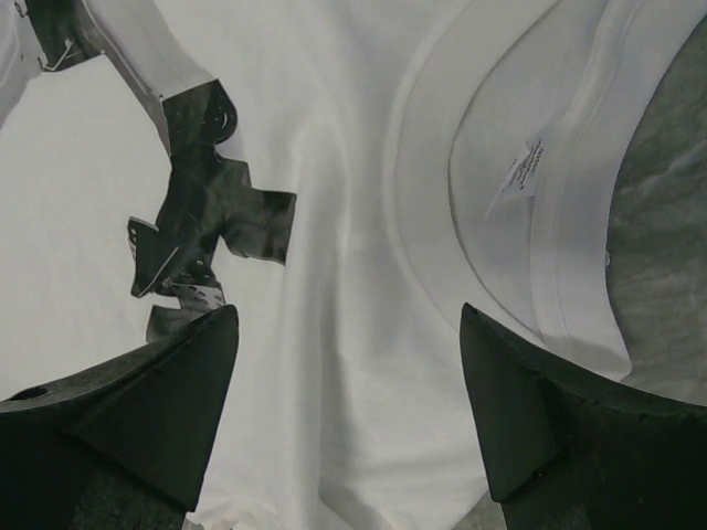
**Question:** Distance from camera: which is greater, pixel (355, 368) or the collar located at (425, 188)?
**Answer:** The farther one is pixel (355, 368).

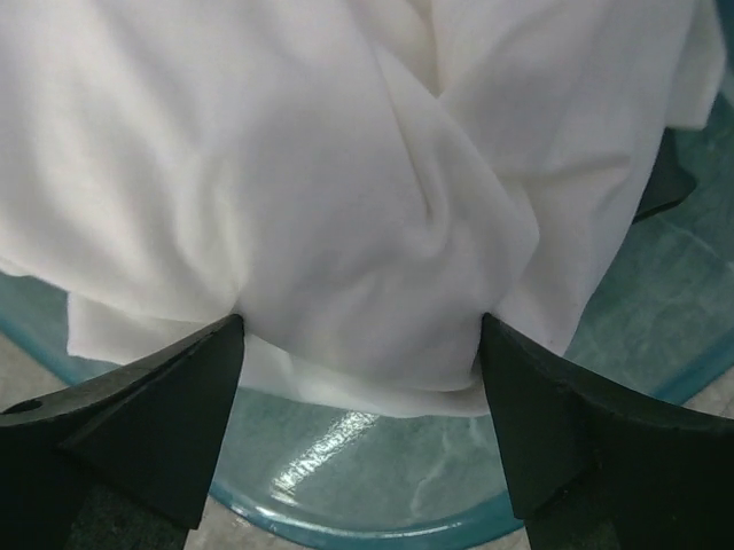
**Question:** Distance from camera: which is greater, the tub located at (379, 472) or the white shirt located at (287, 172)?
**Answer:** The farther one is the tub.

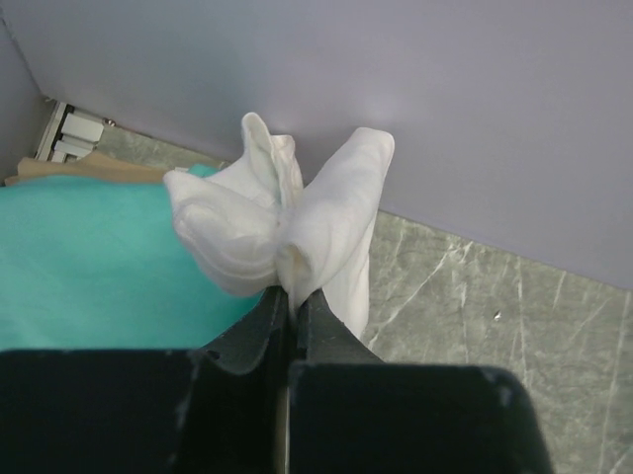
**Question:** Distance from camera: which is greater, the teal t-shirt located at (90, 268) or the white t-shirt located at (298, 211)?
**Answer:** The farther one is the teal t-shirt.

